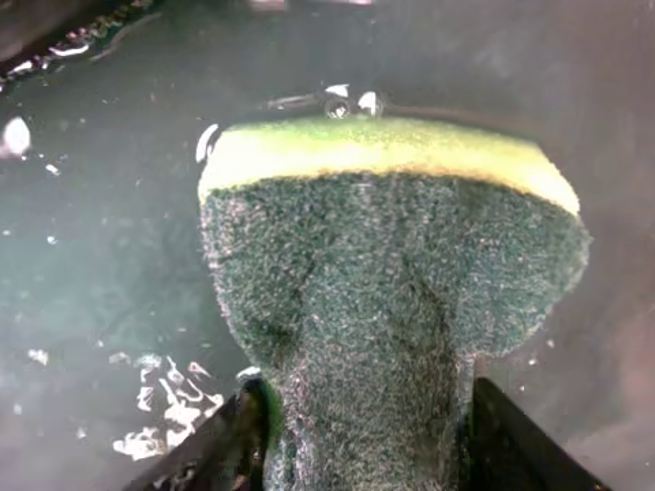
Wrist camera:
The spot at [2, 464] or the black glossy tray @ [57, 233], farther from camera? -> The spot at [2, 464]
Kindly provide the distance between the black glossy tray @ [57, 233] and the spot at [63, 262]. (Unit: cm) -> 0.6 centimetres
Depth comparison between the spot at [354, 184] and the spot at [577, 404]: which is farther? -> The spot at [577, 404]
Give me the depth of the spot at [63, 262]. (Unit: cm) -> 8.9 centimetres
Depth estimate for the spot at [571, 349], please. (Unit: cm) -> 10.0 centimetres
